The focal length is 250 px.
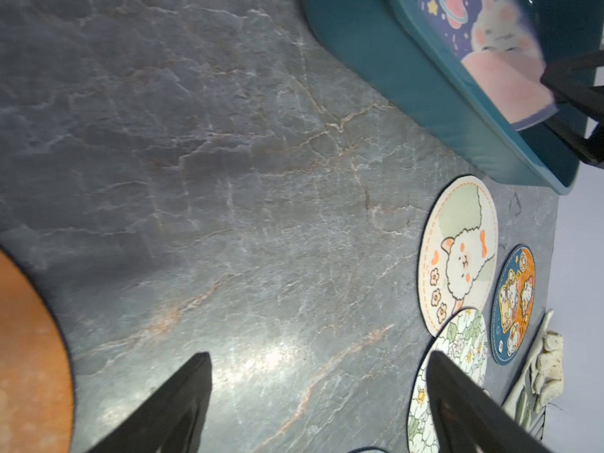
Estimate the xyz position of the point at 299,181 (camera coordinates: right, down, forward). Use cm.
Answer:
(-0.1, -2.7, 16.0)

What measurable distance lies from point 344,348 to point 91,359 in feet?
0.504

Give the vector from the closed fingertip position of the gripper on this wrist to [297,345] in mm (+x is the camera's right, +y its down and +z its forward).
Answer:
(-6, 26, 77)

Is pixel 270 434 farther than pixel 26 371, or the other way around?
pixel 270 434

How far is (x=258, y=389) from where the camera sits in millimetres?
161

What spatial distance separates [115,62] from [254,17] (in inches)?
2.85

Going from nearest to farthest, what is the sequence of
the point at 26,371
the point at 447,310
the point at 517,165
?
1. the point at 26,371
2. the point at 517,165
3. the point at 447,310

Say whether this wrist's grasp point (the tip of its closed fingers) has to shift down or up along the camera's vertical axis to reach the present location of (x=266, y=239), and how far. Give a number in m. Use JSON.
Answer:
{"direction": "up", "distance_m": 0.042}

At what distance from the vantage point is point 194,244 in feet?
0.433

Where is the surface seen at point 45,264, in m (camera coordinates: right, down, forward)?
(-0.102, 0.014, 0.104)

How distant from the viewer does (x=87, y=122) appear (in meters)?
0.106

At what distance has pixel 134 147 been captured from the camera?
0.115 m

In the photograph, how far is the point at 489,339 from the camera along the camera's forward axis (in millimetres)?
352

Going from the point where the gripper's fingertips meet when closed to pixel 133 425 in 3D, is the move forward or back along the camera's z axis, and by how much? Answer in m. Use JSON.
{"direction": "back", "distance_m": 0.031}

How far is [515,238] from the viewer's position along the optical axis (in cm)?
36.9

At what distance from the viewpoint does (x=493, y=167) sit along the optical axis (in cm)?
24.2

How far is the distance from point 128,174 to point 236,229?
54 mm

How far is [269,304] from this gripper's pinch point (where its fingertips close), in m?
0.067

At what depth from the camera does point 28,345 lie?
0.328 feet

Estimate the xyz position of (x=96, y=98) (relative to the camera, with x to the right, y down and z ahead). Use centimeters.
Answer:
(-8.4, -4.9, 10.7)

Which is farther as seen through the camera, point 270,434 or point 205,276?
point 270,434

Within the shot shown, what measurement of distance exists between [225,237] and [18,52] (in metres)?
0.099

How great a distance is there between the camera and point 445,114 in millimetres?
173

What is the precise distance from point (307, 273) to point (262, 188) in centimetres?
6.1

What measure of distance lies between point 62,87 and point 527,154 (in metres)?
0.271

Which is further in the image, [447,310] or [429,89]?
[447,310]

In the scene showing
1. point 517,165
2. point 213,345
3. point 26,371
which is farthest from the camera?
point 517,165
